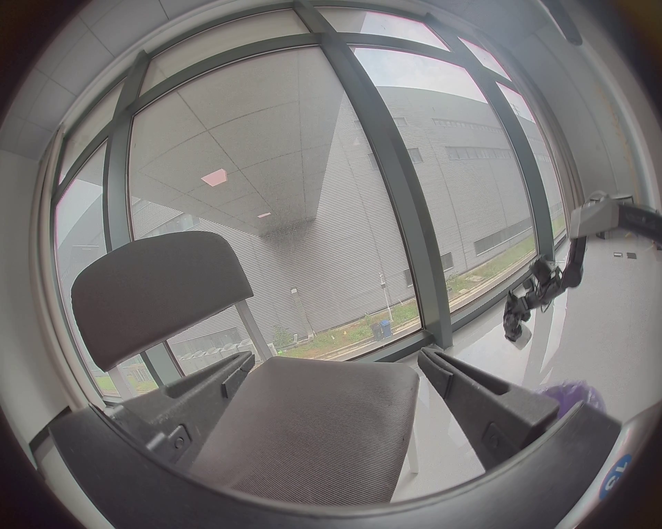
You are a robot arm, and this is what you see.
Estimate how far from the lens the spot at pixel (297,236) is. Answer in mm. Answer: 874 mm
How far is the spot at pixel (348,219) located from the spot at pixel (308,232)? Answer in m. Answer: 0.207 m
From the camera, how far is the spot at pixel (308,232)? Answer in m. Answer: 0.874 m
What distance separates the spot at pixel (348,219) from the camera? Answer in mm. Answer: 864 mm
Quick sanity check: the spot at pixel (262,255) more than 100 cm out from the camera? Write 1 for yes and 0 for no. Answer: 0
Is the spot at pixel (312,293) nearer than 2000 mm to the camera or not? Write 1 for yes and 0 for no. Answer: 1
